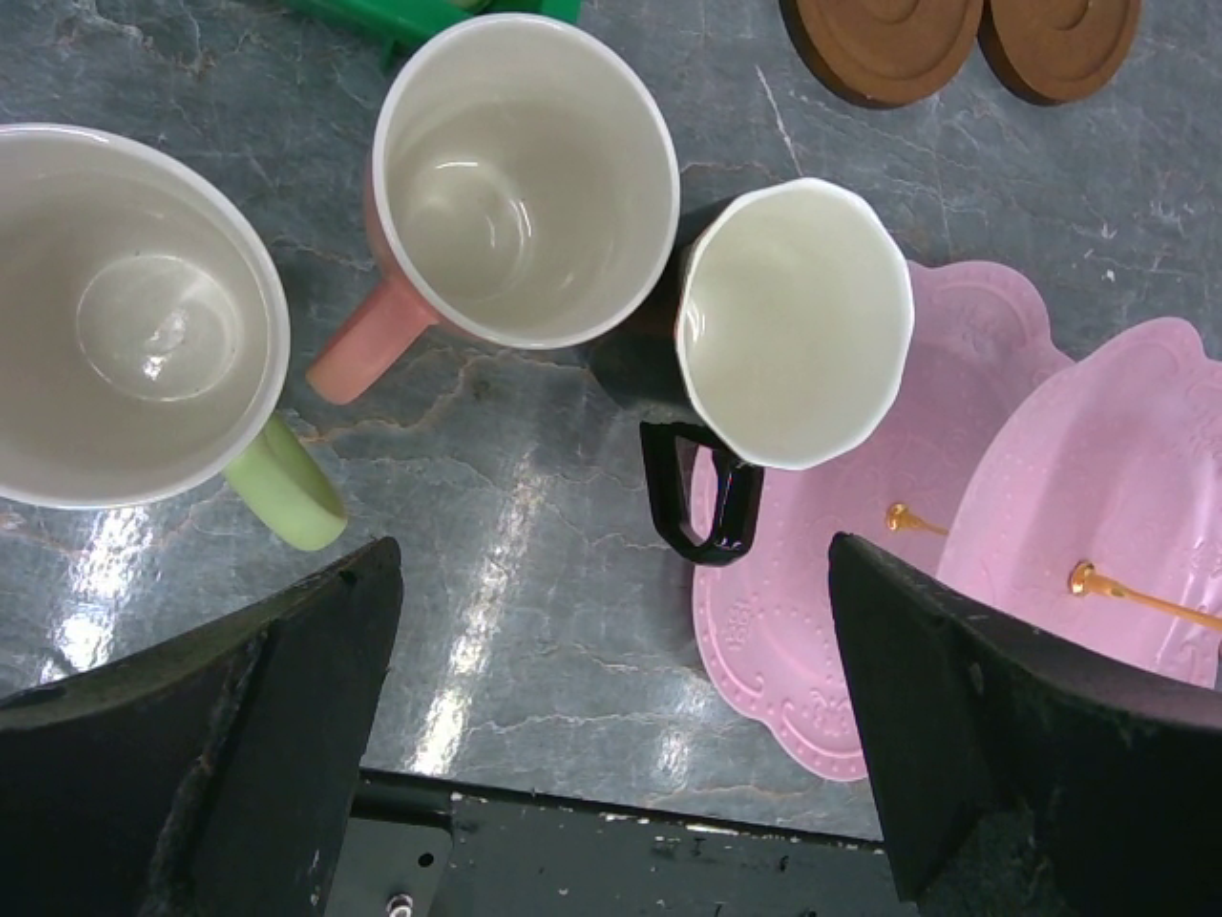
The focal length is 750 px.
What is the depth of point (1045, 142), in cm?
39.4
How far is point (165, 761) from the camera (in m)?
0.073
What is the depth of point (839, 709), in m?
0.382
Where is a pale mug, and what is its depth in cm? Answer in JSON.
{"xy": [142, 295], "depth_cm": 24.1}
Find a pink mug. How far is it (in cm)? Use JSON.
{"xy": [524, 180], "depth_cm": 27.4}
